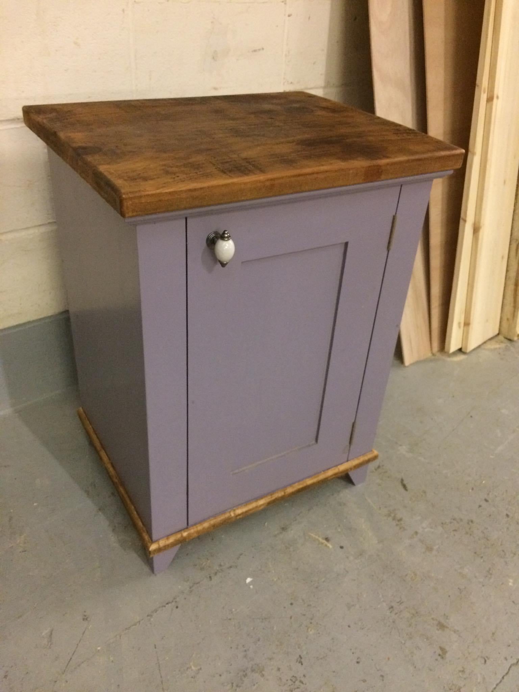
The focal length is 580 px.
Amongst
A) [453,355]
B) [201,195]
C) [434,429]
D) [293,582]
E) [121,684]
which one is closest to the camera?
[201,195]

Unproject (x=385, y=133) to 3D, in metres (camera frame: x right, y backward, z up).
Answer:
(0.23, -1.06, 0.39)

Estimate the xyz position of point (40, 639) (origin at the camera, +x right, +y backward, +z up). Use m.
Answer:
(-0.40, -1.05, -0.54)

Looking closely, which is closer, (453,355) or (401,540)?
(401,540)

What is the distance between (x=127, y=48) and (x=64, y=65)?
0.15 meters

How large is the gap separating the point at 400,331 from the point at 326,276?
86 centimetres

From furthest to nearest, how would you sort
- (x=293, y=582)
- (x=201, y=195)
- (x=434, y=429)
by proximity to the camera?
(x=434, y=429) → (x=293, y=582) → (x=201, y=195)

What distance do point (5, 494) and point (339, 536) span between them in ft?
2.52

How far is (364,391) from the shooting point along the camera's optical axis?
1258mm

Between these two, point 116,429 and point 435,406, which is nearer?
point 116,429

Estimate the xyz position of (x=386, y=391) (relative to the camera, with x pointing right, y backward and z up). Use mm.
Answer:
(388, -1762, -140)

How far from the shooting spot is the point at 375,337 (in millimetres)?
1185

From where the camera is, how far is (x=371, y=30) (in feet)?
4.69

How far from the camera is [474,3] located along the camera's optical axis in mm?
1535

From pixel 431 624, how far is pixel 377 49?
4.37 ft

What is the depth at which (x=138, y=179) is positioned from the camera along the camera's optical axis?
30.5 inches

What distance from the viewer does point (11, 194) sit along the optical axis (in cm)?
129

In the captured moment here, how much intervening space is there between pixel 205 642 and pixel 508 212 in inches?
59.8

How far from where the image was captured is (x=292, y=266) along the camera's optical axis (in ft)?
3.19

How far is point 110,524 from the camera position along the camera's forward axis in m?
1.27

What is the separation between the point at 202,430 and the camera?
3.44 feet

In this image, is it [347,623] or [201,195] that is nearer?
[201,195]

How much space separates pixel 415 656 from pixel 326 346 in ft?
1.98
